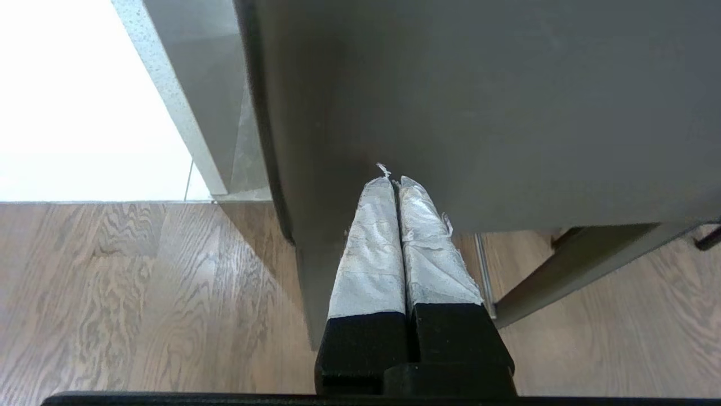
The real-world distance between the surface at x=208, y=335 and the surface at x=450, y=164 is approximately 69 cm.
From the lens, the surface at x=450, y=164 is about 19 cm away.
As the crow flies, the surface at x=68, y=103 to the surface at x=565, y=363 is 135 cm.
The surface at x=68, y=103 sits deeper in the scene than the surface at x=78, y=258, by 17 cm.
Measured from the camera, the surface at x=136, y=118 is 95 cm away.
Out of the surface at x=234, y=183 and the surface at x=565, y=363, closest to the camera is the surface at x=565, y=363.
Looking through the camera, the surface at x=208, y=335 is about 73 cm away.
